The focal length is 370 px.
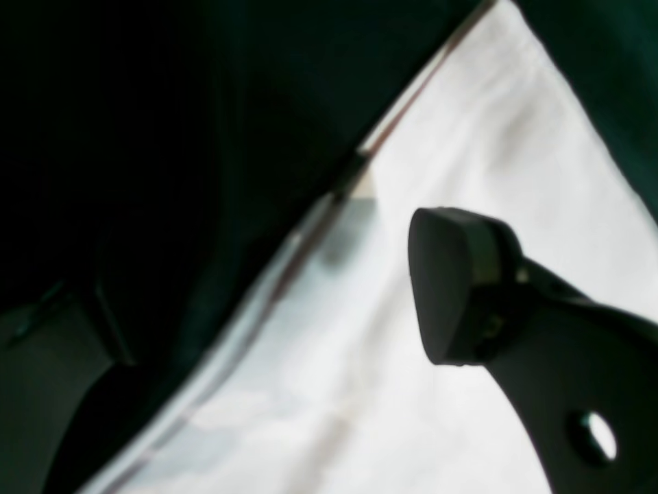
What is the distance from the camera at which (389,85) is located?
0.140 m

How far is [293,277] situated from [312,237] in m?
0.016

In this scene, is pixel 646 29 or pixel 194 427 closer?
pixel 194 427

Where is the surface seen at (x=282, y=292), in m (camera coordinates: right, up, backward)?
(-0.017, -0.016, -0.132)

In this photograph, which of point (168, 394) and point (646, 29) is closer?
point (168, 394)

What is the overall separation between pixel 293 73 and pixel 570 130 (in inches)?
4.79

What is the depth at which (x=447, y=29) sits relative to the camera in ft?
0.480

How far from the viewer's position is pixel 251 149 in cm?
12.5

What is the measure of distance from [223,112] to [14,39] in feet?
0.200

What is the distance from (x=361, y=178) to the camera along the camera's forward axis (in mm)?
138

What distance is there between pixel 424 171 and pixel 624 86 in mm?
108

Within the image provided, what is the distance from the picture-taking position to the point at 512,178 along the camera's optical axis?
15.9 centimetres

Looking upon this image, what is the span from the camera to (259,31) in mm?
124

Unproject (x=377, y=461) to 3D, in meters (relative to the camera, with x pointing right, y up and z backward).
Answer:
(0.019, -0.086, -0.150)

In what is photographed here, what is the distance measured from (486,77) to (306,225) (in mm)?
94

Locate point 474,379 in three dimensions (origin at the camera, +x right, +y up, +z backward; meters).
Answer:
(0.061, -0.056, -0.161)

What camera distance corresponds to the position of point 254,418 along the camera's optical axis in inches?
5.19

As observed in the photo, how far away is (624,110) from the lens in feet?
0.579

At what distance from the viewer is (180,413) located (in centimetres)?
12.3

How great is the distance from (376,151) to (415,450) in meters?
0.121
